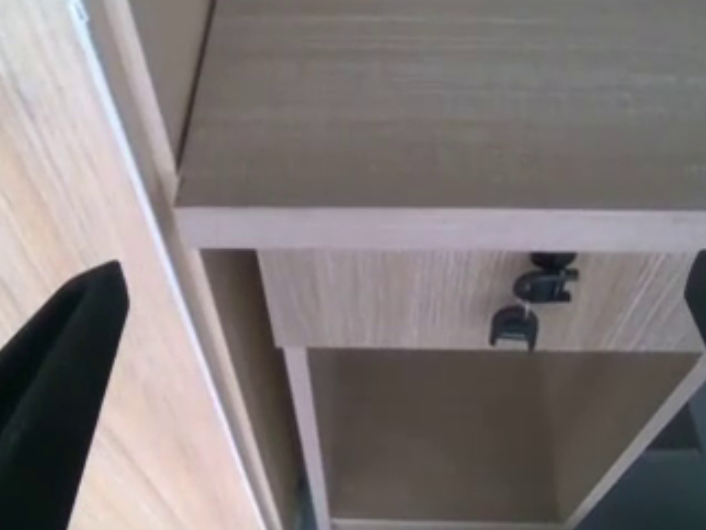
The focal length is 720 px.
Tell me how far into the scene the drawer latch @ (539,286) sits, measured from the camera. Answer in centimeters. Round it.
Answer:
32 centimeters
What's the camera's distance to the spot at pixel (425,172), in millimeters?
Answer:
302 millimeters
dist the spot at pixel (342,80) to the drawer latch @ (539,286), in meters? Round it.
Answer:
0.13 meters
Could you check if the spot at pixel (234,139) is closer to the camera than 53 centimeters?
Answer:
yep
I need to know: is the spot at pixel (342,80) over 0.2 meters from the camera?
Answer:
yep
